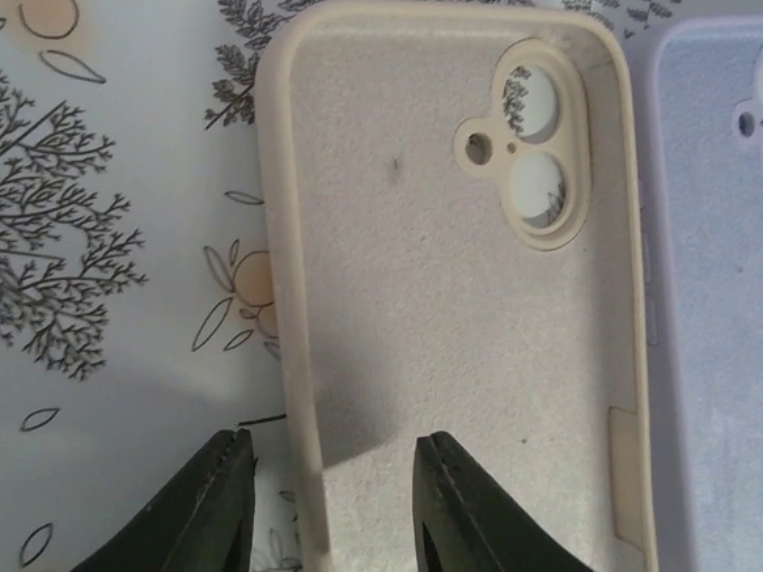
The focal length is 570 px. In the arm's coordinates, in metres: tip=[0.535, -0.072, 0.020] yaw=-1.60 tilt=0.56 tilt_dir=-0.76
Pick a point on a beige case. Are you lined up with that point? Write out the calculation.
Beige case: pixel (462, 322)
Where the gripper would land: (323, 450)
Offset right in the picture ~ 0.031 m
Offset up in the picture ~ 0.020 m
Picture right, in the arm's axes = (cos(yaw), sin(yaw)) = (cos(-1.60), sin(-1.60)) = (-0.029, -1.000)
Picture up, in the arm's axes = (-sin(yaw), cos(yaw)) = (1.000, -0.029)
Move = offset right * picture right + offset up * picture up = 0.031 * (-0.029, -1.000) + 0.020 * (1.000, -0.029) = (0.019, -0.032) m
Target = tip + move = (0.535, -0.072) + (0.019, -0.032) = (0.554, -0.104) m
Length of the move = sqrt(0.019**2 + (-0.032)**2) = 0.037 m
Lined up (within 0.02 m)? 0.037 >= 0.02, so no
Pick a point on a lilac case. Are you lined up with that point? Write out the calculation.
Lilac case: pixel (755, 219)
Where the gripper would land: (323, 450)
Offset right in the picture ~ 0.122 m
Offset up in the picture ~ 0.041 m
Picture right, in the arm's axes = (cos(yaw), sin(yaw)) = (cos(-1.60), sin(-1.60)) = (-0.029, -1.000)
Picture up, in the arm's axes = (-sin(yaw), cos(yaw)) = (1.000, -0.029)
Move = offset right * picture right + offset up * picture up = 0.122 * (-0.029, -1.000) + 0.041 * (1.000, -0.029) = (0.037, -0.123) m
Target = tip + move = (0.535, -0.072) + (0.037, -0.123) = (0.572, -0.195) m
Length of the move = sqrt(0.037**2 + (-0.123)**2) = 0.128 m
Lined up (within 0.02 m)? 0.128 >= 0.02, so no
